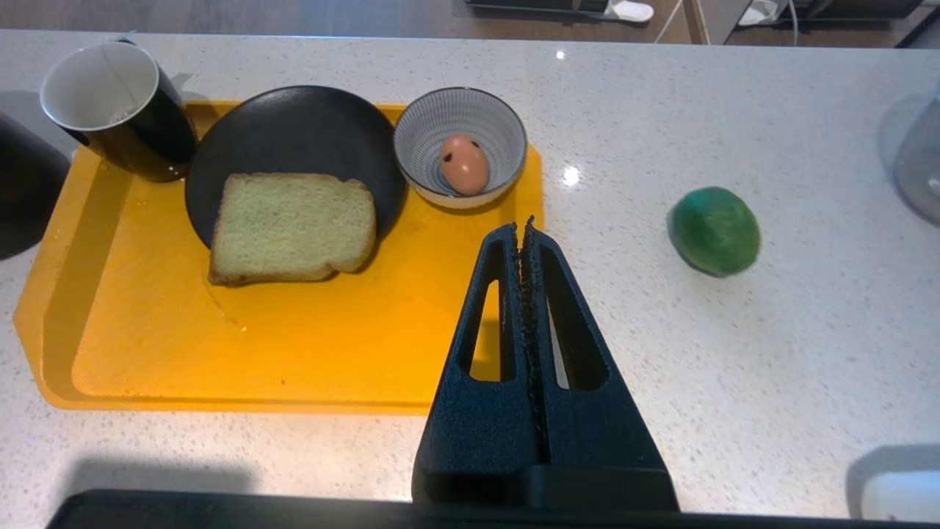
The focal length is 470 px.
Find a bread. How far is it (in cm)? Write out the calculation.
Position in the image: (295, 225)
Edge pixels: (214, 229), (375, 229)
Size in pixels = 375 - 214 = 161 px
Real size ≈ 13.7 cm
Distance from the camera = focal length · real size / size in pixels = 470 · 13.7 / 161 = 40.0 cm
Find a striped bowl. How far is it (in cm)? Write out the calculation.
Position in the image: (455, 111)
Edge pixels: (393, 148), (526, 148)
Size in pixels = 526 - 393 = 133 px
Real size ≈ 11.6 cm
Distance from the camera = focal length · real size / size in pixels = 470 · 11.6 / 133 = 41.0 cm
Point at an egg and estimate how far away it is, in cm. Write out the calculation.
Position in the image: (465, 166)
Edge pixels: (464, 134), (464, 195)
Size in pixels = 195 - 134 = 61 px
Real size ≈ 5.4 cm
Distance from the camera = focal length · real size / size in pixels = 470 · 5.4 / 61 = 41.6 cm
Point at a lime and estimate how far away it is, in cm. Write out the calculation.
Position in the image: (713, 222)
Edge pixels: (682, 198), (749, 265)
Size in pixels = √((749 - 682)² + (265 - 198)²) = 95 px
Real size ≈ 8.0 cm
Distance from the camera = focal length · real size / size in pixels = 470 · 8.0 / 95 = 39.6 cm
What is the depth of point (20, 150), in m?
0.40
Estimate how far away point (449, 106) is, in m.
0.44
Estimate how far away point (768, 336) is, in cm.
42.4
